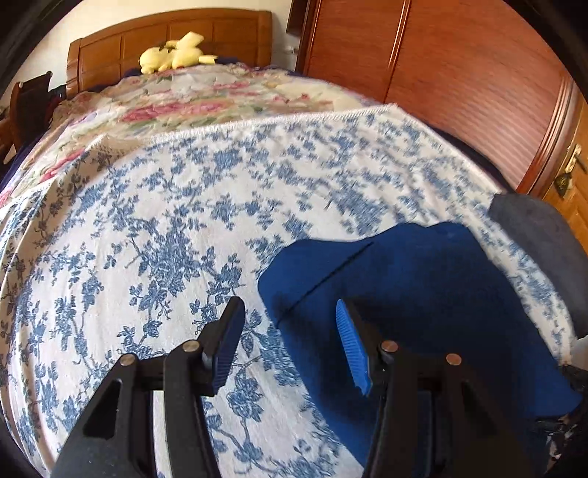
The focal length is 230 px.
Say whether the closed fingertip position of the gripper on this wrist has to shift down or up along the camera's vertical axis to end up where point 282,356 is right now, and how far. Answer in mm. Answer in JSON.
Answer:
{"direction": "down", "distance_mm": 45}

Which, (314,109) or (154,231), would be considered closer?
(154,231)

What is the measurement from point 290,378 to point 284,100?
0.707 meters

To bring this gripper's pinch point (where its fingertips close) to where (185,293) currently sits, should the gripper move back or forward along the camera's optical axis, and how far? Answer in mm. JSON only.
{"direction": "forward", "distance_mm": 39}

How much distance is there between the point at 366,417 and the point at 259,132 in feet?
1.445

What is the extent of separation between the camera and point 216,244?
0.210 m

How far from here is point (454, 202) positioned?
0.333 meters

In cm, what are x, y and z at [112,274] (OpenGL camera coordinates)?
(-17.3, -2.9, -16.5)

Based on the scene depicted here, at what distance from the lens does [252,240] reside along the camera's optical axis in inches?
8.61

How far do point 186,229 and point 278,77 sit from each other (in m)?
1.080

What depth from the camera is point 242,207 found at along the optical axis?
0.250 m

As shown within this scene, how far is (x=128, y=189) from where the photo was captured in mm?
248

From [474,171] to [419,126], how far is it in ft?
0.632

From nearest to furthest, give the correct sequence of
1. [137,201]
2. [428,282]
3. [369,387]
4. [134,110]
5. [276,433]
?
[369,387]
[276,433]
[428,282]
[137,201]
[134,110]

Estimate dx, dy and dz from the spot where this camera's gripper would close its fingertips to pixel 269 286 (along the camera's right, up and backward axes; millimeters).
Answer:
(-15, 8, -12)

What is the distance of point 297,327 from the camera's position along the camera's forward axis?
0.125m

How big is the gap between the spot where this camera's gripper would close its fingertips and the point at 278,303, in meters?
0.010

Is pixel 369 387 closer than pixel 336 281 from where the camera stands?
Yes

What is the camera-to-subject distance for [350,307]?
102 millimetres

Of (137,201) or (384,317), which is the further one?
(137,201)

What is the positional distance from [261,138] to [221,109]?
257 mm

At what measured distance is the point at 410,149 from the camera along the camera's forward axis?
42.9 centimetres

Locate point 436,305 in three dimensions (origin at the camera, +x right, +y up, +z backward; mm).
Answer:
(104, -43, -134)

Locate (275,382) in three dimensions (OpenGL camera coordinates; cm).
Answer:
(-1.2, -9.4, -13.4)

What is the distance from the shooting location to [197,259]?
19.4 centimetres

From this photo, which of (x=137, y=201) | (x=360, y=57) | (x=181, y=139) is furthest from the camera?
(x=360, y=57)

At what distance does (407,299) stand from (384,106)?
62.1 centimetres
